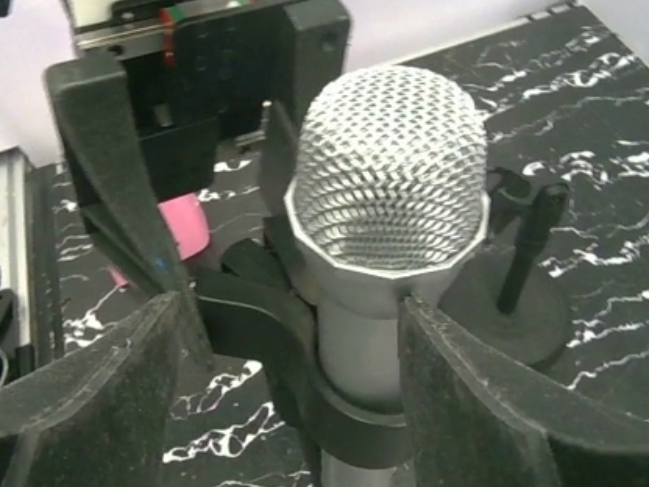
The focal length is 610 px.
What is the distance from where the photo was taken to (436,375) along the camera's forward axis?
11.1cm

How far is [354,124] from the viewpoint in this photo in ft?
0.43

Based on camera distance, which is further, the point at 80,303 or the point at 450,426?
the point at 80,303

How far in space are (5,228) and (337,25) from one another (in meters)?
0.61

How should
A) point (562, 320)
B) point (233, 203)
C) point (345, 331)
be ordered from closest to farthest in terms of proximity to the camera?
point (345, 331) < point (562, 320) < point (233, 203)

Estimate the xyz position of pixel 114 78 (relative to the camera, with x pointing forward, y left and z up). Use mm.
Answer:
(176, 62, 49)

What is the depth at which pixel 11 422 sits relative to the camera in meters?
0.07

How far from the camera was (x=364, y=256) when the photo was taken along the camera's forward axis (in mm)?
141

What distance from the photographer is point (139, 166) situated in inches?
7.81

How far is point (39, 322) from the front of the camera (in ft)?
2.00

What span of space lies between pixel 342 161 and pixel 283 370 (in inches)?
4.59

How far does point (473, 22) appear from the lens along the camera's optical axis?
0.82 m

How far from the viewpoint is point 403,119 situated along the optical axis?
13.0cm

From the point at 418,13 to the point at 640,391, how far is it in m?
0.51

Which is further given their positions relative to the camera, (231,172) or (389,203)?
(231,172)

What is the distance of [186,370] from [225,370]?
37 millimetres

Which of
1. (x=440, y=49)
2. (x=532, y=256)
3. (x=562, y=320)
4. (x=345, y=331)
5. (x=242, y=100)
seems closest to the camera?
(x=345, y=331)

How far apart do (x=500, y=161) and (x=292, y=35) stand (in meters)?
0.50

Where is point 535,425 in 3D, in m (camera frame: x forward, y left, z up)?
(0.074, -0.025, -0.022)

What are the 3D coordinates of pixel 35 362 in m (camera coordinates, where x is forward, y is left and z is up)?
(0.586, 0.283, -0.117)

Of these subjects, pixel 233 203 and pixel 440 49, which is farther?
pixel 440 49

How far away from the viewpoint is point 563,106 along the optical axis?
2.288 feet
